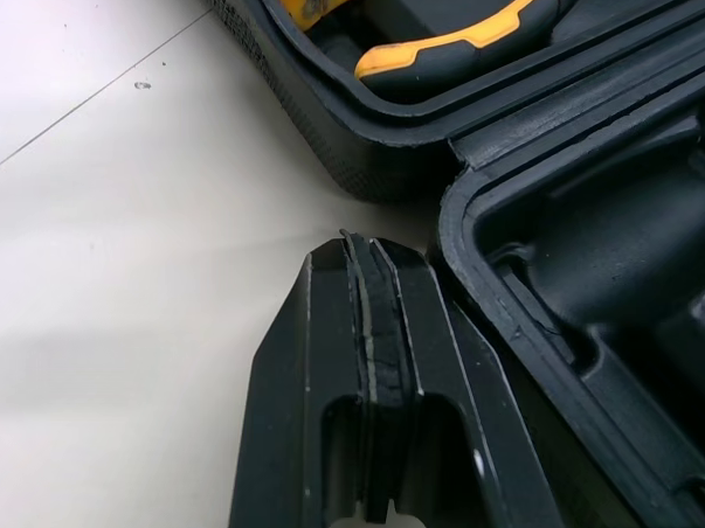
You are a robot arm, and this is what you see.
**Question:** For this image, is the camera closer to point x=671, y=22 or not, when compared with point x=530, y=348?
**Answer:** no

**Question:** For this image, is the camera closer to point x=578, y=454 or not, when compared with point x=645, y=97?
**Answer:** yes

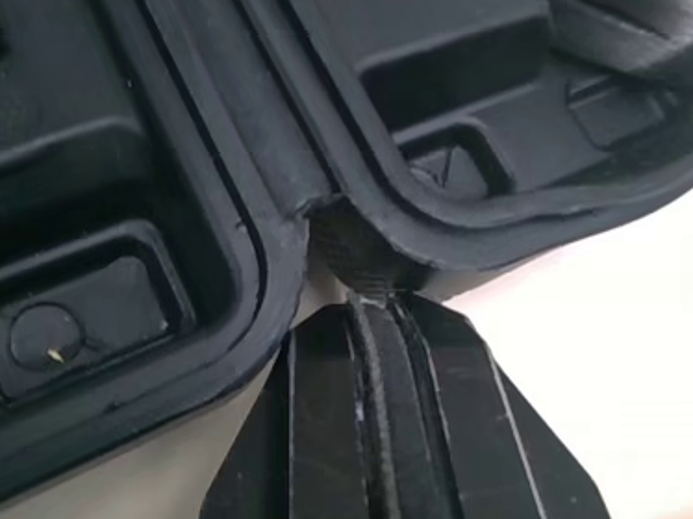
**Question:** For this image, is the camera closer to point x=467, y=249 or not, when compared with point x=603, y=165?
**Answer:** yes

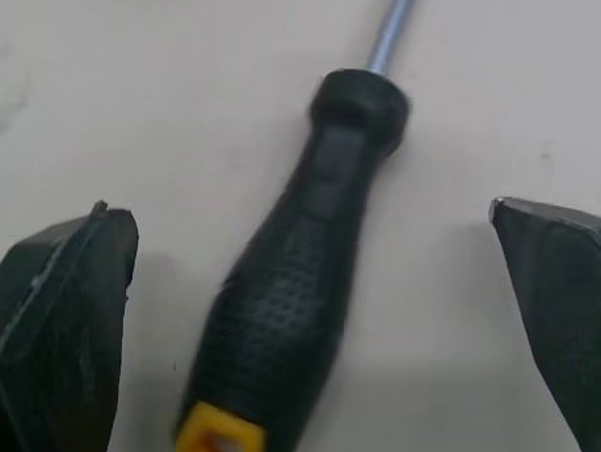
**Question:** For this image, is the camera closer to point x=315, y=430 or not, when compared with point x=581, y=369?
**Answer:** no

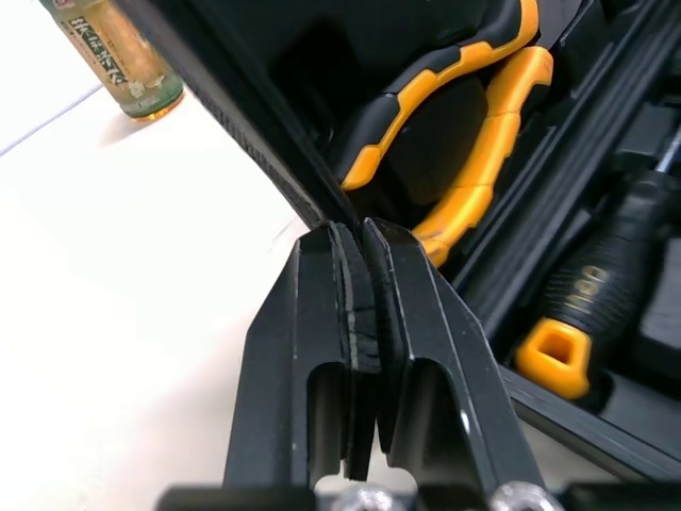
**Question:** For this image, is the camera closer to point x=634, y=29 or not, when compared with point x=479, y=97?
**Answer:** no

